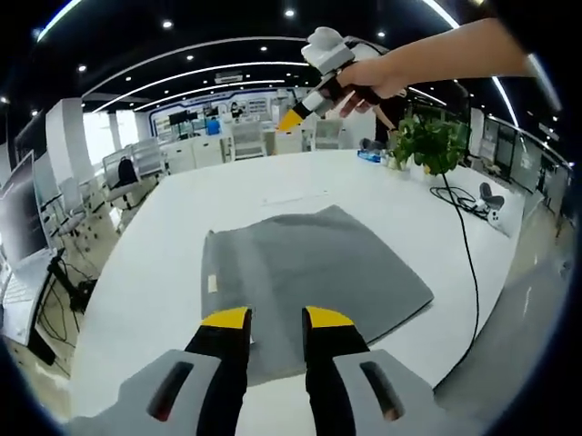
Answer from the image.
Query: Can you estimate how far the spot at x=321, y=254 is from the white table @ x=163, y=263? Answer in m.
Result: About 0.342 metres.
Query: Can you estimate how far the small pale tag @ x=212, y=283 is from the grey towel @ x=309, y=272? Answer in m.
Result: About 0.176 metres.
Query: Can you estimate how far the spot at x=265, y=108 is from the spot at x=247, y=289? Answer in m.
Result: About 6.445 metres.
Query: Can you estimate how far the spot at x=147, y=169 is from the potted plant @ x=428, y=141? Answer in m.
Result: About 2.970 metres.
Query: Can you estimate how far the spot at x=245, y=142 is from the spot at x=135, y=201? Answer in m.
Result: About 1.935 metres.
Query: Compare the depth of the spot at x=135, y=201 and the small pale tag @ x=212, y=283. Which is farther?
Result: The spot at x=135, y=201.
